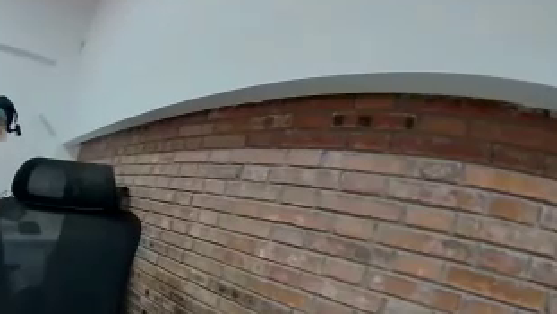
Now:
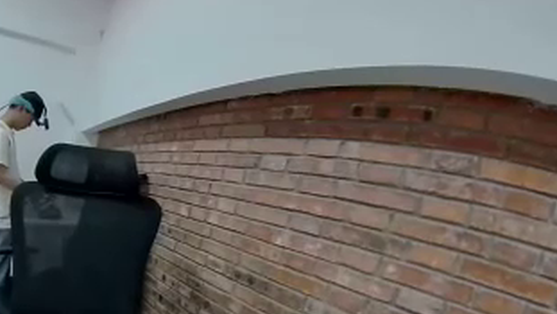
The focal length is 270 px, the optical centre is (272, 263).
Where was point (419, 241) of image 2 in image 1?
[405, 250]
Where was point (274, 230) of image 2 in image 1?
[257, 242]
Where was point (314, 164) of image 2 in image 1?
[296, 174]
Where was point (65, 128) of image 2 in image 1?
[45, 140]
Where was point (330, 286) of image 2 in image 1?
[316, 298]
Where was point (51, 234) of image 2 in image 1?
[31, 249]
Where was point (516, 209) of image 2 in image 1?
[502, 214]
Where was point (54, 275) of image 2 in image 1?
[33, 294]
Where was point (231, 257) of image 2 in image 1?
[215, 270]
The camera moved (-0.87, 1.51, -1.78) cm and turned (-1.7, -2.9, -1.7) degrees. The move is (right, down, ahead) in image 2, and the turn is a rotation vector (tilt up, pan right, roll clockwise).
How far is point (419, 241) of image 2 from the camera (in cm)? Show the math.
Same point in image 1: (405, 250)
Lens distortion: too large to triangulate
Depth by eye ≈ 62.1 cm
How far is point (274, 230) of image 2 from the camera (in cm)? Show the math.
Same point in image 1: (257, 242)
Lens distortion: small
Corrected for the turn = (257, 242) rotated by (1.7, 2.9, 1.7) degrees = (271, 234)
Disparity in y = 234 − 230 = 4 px, too small to triangulate
Depth by eye ≈ 89.6 cm
